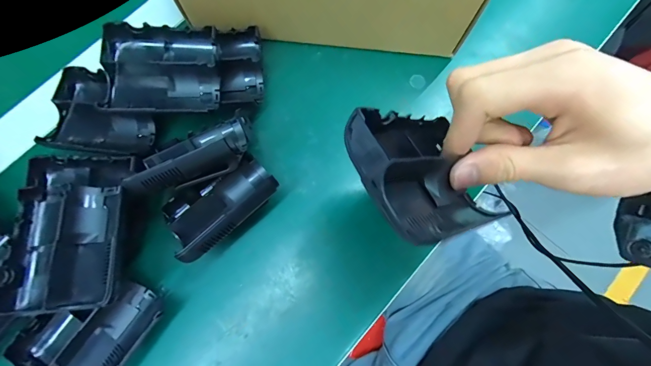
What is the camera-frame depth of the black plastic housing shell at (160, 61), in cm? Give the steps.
Edges: (99, 60), (217, 60)
Actual span parallel to the image plane ~ 8.8 cm
Apparent span = 217 - 99 = 118 px
Focal length ~ 320 px
Distance from the camera = focal length * actual span / apparent span = 320 * 8.8 / 118 = 23.9 cm
